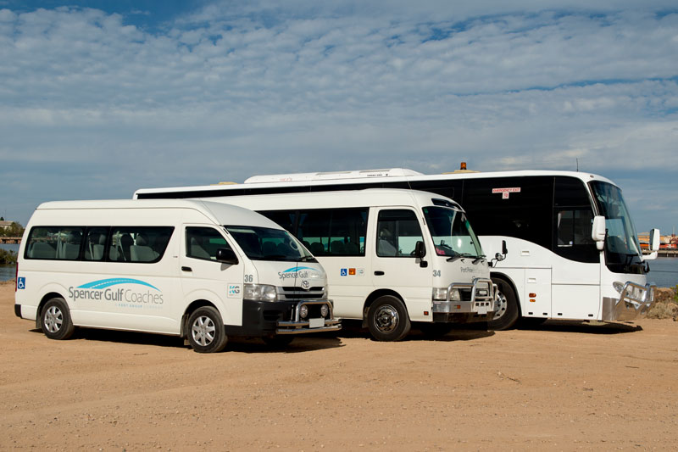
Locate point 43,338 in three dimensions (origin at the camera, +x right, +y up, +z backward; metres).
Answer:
(-5.22, -1.99, -13.16)

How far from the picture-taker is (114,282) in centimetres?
1239

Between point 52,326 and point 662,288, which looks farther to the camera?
point 662,288

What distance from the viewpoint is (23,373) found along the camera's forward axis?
9359mm

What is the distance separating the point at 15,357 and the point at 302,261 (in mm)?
4433

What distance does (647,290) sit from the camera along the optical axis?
48.3 feet

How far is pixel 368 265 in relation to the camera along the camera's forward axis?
13.6 m

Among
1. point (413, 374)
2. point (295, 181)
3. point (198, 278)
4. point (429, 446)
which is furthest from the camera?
point (295, 181)

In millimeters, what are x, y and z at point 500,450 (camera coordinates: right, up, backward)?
(1275, -1773, -5879)

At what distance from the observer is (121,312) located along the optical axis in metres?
12.3

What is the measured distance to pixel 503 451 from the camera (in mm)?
5852

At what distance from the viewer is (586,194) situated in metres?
14.8

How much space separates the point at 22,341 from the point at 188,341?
10.4ft

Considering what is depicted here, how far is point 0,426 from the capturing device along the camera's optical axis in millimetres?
6523

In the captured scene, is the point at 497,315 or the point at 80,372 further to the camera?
the point at 497,315

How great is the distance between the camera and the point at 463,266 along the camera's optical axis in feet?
43.2

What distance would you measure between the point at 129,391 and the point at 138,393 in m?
0.17

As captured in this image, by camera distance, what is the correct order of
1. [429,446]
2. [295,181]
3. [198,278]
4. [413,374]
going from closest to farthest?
[429,446] < [413,374] < [198,278] < [295,181]

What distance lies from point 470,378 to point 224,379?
2992 mm

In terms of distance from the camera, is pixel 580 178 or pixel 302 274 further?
pixel 580 178

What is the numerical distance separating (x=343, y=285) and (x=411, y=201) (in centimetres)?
202

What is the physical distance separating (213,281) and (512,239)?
6842 millimetres

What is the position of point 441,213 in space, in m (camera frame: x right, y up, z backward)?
(1.87, 0.23, -13.51)
